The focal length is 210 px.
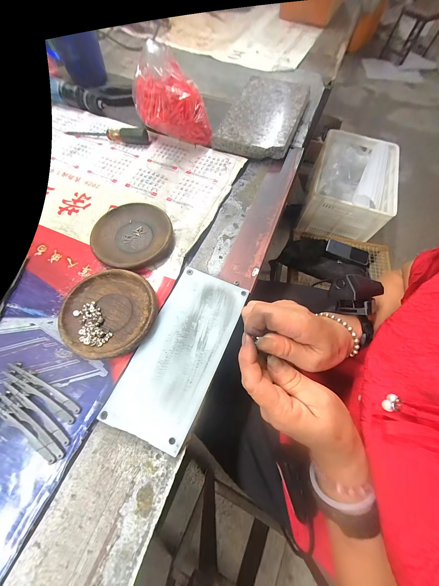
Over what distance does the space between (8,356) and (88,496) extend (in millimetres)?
178

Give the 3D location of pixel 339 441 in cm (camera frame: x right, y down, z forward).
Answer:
(10.0, 12.4, 17.8)

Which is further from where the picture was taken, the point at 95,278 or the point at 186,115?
the point at 186,115

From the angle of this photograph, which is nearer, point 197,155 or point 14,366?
point 14,366

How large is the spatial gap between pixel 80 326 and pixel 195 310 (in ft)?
0.463

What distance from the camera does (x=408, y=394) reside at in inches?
7.85

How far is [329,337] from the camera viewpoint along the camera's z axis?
19.8 centimetres

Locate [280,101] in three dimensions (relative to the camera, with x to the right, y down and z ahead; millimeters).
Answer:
(122, -387, 430)

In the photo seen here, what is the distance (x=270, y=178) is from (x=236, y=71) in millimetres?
379

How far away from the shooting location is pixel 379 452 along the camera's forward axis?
0.189 m

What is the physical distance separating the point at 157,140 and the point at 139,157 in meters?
0.057

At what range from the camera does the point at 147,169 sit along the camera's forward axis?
15.07 inches

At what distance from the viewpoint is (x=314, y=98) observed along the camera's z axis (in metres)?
0.474

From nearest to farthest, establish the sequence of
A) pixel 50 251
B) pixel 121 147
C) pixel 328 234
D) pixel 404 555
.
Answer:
pixel 404 555 < pixel 50 251 < pixel 121 147 < pixel 328 234

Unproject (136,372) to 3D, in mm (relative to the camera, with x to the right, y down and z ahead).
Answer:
(-93, 90, 240)

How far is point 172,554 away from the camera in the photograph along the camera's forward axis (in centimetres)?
62.5

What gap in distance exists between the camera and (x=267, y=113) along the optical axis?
1.346 feet

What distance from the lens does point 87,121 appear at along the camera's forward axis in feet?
1.450

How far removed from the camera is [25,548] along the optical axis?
18.8 cm

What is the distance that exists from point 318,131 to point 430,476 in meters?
1.791

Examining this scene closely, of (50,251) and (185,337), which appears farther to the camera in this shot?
(50,251)

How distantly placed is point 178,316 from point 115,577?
9.10 inches

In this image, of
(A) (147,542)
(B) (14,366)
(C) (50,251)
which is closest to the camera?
(A) (147,542)
